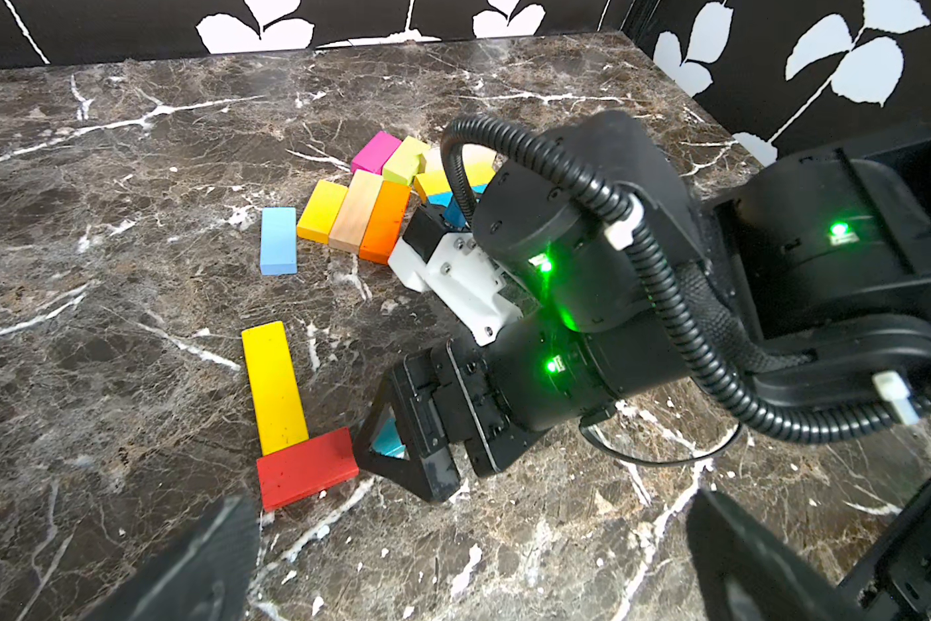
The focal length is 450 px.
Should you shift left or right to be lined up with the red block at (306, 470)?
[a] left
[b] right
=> a
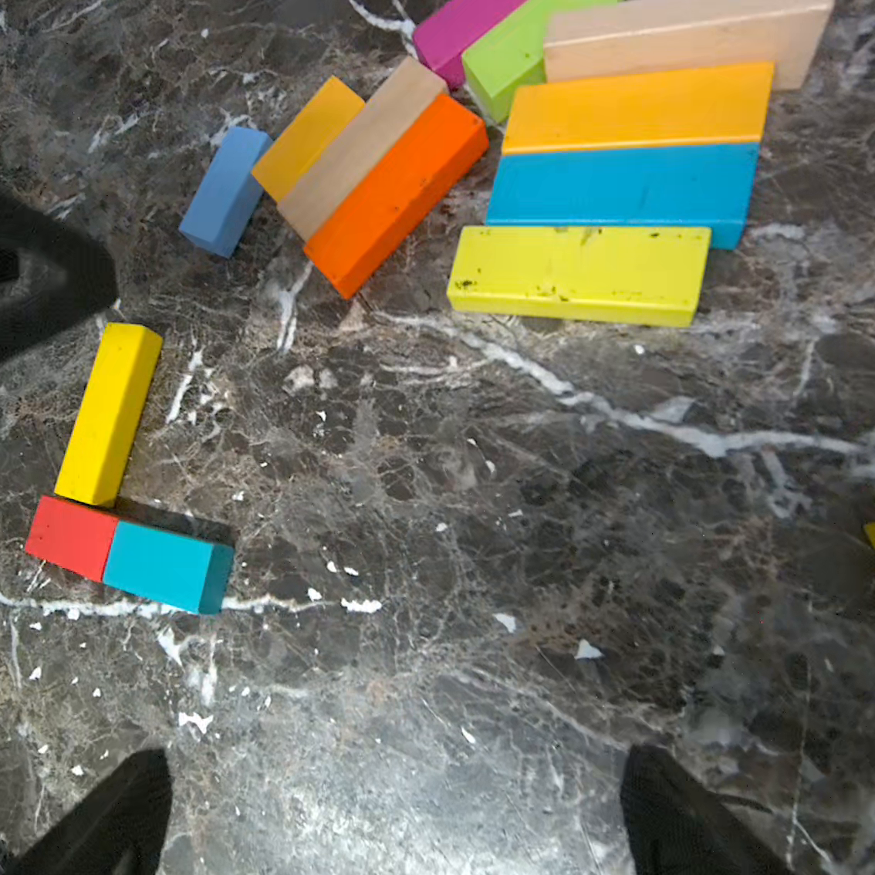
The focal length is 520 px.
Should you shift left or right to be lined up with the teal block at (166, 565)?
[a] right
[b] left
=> b
